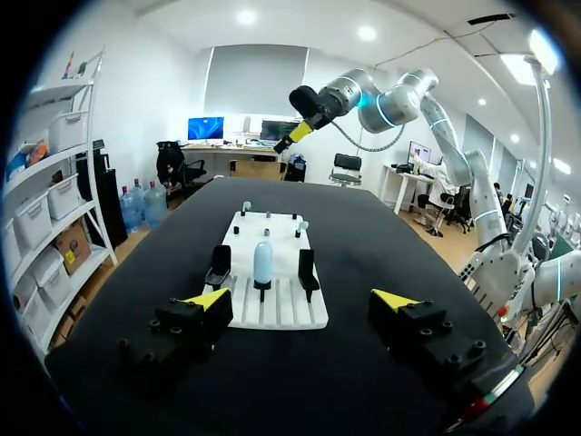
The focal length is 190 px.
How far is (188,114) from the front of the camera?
2358 millimetres

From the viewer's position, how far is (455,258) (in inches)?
68.65

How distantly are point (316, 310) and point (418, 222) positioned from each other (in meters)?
2.983

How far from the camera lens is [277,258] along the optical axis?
0.306 m

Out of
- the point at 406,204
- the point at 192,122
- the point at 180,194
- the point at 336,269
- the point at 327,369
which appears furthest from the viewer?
the point at 406,204

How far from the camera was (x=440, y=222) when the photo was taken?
2.412 metres

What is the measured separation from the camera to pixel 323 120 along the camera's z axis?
350 mm

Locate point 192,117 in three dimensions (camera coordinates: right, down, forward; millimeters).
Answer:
(-1709, -1669, 2387)

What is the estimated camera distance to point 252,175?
1.514 metres

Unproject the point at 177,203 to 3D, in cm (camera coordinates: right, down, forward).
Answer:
(-152.4, -22.3, 203.5)

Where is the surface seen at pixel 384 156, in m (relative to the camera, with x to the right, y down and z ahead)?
(1.320, -1.013, 2.651)

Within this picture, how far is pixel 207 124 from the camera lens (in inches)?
93.11

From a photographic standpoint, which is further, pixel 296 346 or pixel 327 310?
pixel 327 310

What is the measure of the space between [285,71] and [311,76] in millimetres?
404

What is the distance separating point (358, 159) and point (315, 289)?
6.965 ft

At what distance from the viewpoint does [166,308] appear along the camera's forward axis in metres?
0.063

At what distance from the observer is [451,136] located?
1.618 feet

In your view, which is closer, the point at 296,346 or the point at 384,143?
the point at 296,346

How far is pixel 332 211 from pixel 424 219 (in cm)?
278.7

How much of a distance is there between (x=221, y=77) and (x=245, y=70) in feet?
1.277

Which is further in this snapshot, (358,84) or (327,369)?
(358,84)

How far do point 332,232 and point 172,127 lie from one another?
2.960 meters

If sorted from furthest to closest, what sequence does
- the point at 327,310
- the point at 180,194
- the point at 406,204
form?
the point at 406,204
the point at 180,194
the point at 327,310
